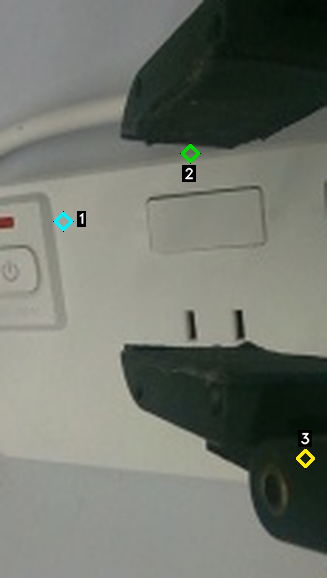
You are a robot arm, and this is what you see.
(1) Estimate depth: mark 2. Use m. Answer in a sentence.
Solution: It's roughly 0.156 m from the lens.
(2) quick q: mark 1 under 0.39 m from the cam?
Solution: yes
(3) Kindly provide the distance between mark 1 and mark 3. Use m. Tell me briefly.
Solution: About 0.114 m, straight-line.
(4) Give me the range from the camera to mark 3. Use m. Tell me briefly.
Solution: Maybe 0.066 m.
